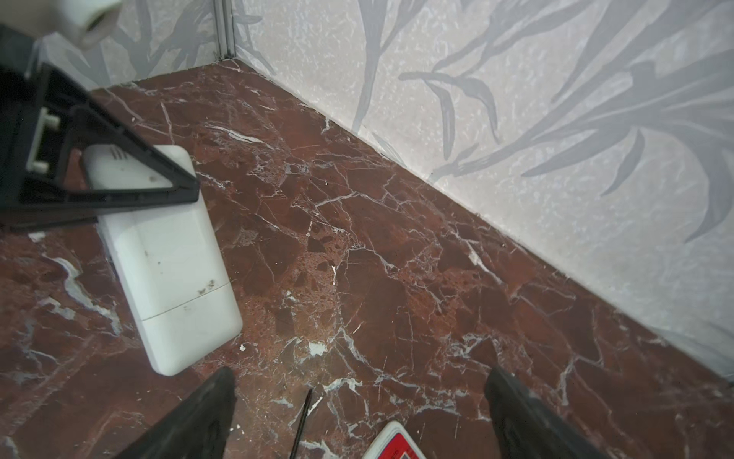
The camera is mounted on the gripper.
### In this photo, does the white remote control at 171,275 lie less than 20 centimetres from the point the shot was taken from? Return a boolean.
True

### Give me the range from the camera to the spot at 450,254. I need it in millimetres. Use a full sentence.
From the lens, the spot at 450,254 is about 427 millimetres away.

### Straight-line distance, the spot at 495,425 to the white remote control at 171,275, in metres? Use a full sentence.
The 3D distance between the spot at 495,425 and the white remote control at 171,275 comes to 0.178 metres.

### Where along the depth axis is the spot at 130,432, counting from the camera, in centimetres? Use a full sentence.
The camera sees the spot at 130,432 at a depth of 21.5 centimetres.

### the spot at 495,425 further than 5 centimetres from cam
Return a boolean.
True

